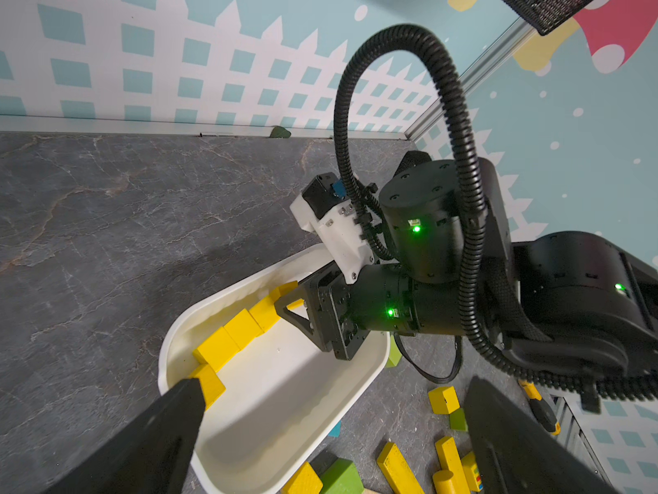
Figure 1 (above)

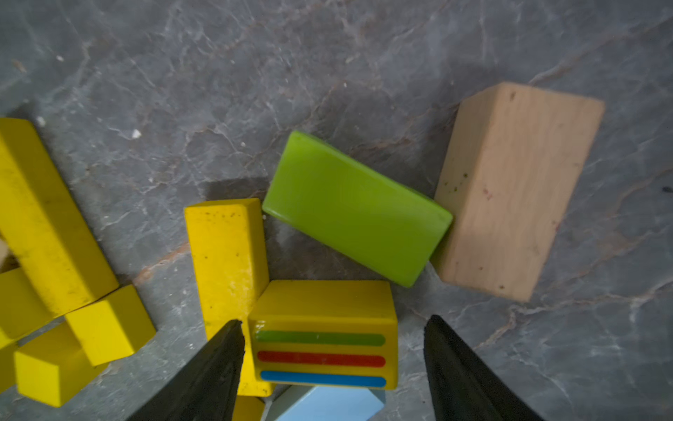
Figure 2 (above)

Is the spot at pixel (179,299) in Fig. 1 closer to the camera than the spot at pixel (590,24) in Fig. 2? nope
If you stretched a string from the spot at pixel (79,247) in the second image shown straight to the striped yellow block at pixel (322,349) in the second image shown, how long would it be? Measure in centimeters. ~13.4 centimeters
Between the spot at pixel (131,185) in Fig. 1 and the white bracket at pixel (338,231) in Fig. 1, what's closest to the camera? the white bracket at pixel (338,231) in Fig. 1
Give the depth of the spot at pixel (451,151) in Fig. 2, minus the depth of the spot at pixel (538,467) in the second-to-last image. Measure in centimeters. 2.8 centimeters
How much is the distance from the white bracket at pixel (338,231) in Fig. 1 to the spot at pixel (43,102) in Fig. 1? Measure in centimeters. ~36.0 centimeters
